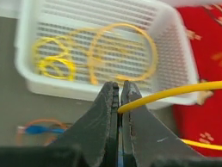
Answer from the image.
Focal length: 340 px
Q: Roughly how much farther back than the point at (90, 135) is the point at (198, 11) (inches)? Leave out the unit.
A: 26.8
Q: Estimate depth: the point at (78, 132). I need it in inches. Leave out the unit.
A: 3.6
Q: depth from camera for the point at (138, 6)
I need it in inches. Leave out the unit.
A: 29.6
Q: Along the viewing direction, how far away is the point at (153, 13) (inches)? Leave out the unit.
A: 30.4
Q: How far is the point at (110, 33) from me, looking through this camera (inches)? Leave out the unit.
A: 30.9
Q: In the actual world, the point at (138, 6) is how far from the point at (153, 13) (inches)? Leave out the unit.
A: 1.7
